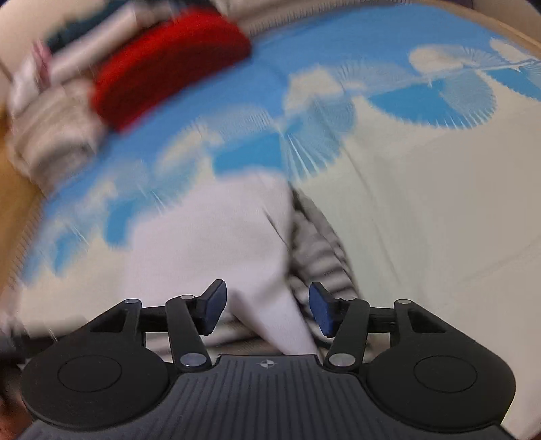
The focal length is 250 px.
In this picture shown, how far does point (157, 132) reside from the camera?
0.613m

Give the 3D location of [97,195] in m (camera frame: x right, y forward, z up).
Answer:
(-0.471, 0.575, 0.088)

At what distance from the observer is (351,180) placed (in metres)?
0.284

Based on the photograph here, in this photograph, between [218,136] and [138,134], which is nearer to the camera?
[218,136]

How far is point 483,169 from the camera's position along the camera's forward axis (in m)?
0.217

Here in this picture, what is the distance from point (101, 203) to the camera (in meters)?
0.537

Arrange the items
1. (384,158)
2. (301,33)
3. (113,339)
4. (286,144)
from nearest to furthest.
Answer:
(113,339) < (384,158) < (286,144) < (301,33)

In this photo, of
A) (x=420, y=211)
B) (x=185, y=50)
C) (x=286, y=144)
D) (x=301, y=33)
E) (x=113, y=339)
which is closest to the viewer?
(x=113, y=339)

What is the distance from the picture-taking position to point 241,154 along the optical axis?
399 mm

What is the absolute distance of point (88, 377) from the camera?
0.041 m

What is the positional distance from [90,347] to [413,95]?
0.465 meters

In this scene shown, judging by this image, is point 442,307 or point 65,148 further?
point 65,148

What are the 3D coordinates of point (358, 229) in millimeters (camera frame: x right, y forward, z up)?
(90, 248, -3)

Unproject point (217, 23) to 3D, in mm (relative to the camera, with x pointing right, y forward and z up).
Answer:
(-161, 580, 625)

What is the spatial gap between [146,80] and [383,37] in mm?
712

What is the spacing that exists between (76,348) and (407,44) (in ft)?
2.340

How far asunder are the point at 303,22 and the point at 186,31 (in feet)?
1.582

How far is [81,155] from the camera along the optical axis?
74.8cm

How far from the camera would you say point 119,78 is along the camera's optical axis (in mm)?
596

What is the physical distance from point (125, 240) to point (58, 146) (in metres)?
0.698

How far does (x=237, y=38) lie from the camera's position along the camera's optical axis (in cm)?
62.3

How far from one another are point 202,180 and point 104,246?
24.7 centimetres

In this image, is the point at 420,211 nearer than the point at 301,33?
Yes
